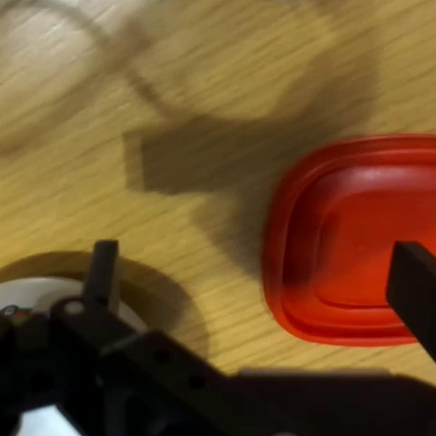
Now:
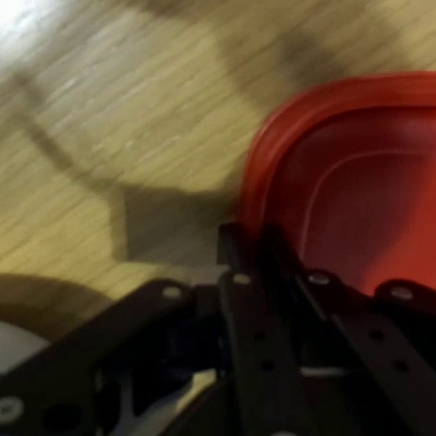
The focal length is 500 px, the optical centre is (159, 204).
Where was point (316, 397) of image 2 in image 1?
on the gripper
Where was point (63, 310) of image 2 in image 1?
[135, 284]
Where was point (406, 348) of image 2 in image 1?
on the gripper
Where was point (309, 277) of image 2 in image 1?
on the gripper
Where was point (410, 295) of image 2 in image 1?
on the gripper
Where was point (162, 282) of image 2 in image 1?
on the gripper
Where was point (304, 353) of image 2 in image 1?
on the gripper
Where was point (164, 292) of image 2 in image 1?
on the gripper
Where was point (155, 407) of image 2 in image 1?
on the gripper
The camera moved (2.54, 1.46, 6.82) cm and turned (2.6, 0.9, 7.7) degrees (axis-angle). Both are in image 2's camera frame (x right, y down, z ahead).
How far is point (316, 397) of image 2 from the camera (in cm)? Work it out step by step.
In image 1: it moves with the camera, so can't triangulate
Estimated depth ≈ 8.8 cm
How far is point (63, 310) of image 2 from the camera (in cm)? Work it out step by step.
In image 1: (135, 284)
Lens distortion: small
Corrected for the turn = (135, 284) rotated by (-2.6, -0.9, -7.7) degrees = (139, 311)
Disparity in x = 139 − 63 = 76 px
Pixels from centre = 139 − 159 = -20 px
Depth = (focal length × move right − pixels from centre × move ahead) ÷ disparity = (500 × 2.54 − (-20) × 6.82) ÷ 76 = (1270 − (-136.4)) ÷ 76 = 1406.4 ÷ 76 = 18.5 cm
